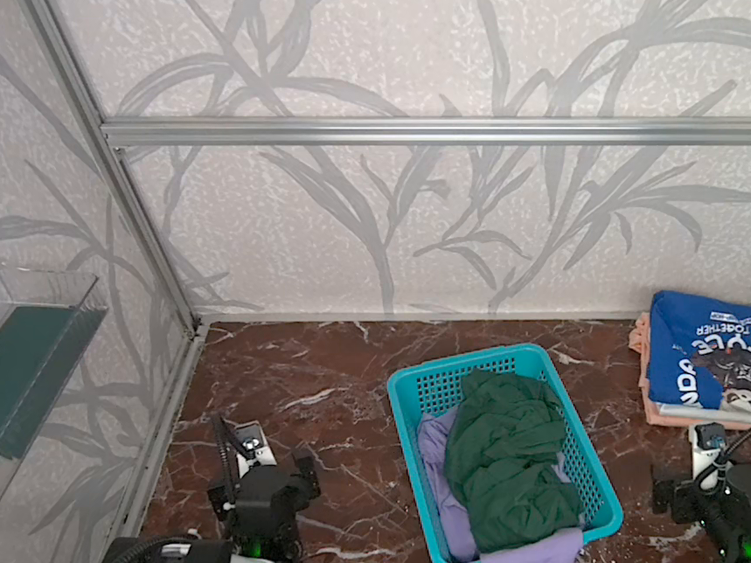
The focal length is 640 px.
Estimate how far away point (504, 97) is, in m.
0.96
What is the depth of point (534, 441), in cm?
97.5
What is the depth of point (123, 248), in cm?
107.8
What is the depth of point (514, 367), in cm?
106.8
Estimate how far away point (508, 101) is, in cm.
96.4
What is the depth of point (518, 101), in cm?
96.5
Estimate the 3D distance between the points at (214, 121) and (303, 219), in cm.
20.9
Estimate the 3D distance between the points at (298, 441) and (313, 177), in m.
0.43
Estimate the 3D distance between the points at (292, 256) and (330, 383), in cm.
24.5
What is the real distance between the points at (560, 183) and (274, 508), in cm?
68.9
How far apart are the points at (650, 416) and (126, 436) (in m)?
0.88
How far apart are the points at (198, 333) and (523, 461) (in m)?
0.71
